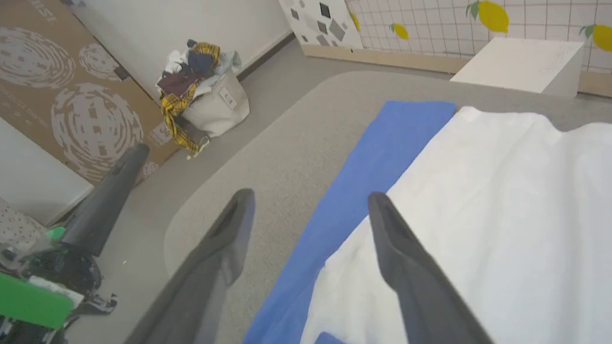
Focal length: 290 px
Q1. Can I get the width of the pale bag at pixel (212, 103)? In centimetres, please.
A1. 23.9 centimetres

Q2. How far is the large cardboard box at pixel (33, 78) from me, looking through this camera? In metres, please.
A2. 1.329 metres

